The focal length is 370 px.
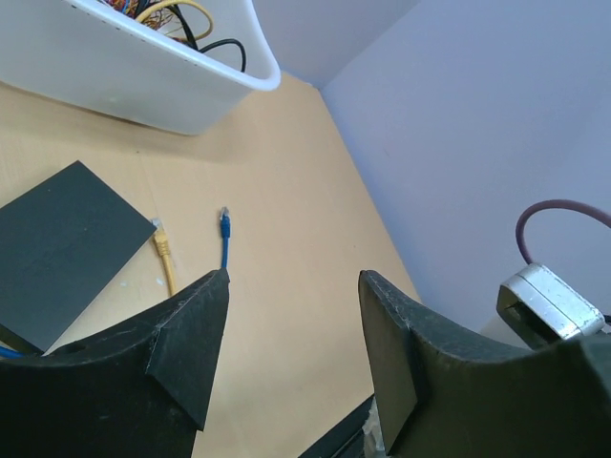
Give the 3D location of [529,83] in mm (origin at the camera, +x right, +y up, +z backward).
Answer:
(440, 301, -736)

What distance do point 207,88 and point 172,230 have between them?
16.8cm

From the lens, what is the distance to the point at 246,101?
0.685m

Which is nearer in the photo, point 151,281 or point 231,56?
point 151,281

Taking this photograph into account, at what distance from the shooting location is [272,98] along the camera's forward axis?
766 mm

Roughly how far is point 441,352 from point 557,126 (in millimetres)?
826

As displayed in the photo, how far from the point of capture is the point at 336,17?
2.592ft

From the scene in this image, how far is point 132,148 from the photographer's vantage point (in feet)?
1.444

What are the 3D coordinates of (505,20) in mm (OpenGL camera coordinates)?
(403, 437, -754)

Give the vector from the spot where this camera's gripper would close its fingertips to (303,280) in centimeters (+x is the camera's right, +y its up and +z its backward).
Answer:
(-0.2, -5.3, -42.0)

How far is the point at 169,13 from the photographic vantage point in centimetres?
48.5

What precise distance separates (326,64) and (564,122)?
21.26 inches

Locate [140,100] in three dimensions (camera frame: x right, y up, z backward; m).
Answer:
(-0.188, 0.150, -0.417)

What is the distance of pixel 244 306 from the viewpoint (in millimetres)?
460

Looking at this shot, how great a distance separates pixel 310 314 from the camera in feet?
1.793

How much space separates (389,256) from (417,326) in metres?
0.767

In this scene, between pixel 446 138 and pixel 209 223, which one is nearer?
pixel 209 223

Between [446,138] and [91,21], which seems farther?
[446,138]

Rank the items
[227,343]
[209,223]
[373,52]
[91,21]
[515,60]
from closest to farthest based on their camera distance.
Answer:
[91,21]
[227,343]
[209,223]
[515,60]
[373,52]

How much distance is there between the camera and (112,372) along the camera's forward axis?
61 mm

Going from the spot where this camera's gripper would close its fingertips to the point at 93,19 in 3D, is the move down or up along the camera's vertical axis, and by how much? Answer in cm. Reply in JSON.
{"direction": "up", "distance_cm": 19.3}

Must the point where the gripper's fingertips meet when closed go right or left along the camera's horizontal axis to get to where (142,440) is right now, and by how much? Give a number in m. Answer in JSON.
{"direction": "left", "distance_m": 0.027}

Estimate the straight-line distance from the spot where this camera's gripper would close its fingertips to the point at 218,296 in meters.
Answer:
0.032

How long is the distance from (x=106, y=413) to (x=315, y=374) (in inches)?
18.35

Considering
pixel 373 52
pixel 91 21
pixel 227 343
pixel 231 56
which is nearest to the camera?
pixel 91 21

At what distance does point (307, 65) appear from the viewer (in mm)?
903

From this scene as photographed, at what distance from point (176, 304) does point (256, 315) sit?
37.5 cm
